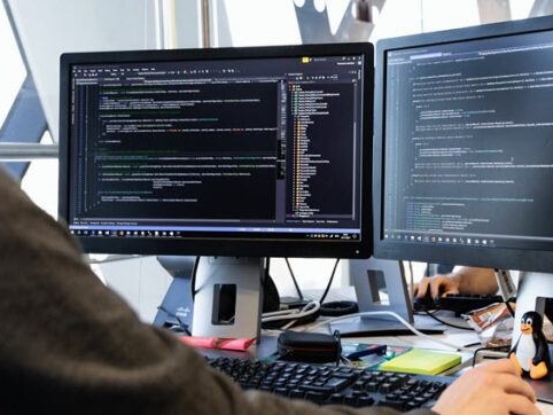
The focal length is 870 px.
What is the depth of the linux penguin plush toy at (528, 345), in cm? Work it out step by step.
Edge pixels: (525, 312), (536, 380)
Actual span ≈ 9.9 cm
Span in pixels = √((536 − 525)² + (380 − 312)²) = 69 px
Depth = focal length × actual span ÷ span in pixels = 870 × 9.9 ÷ 69 = 124.8 cm
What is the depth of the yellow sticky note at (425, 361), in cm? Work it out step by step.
Edge pixels: (386, 360), (460, 365)
Actual span ≈ 11.4 cm
Span in pixels = √((460 − 386)² + (365 − 360)²) = 74 px
Depth = focal length × actual span ÷ span in pixels = 870 × 11.4 ÷ 74 = 134.0 cm
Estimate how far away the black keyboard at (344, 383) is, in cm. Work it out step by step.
Edge pixels: (209, 365), (447, 386)
Actual span ≈ 30.6 cm
Span in pixels = √((447 − 209)² + (386 − 365)²) = 239 px
Depth = focal length × actual span ÷ span in pixels = 870 × 30.6 ÷ 239 = 111.4 cm
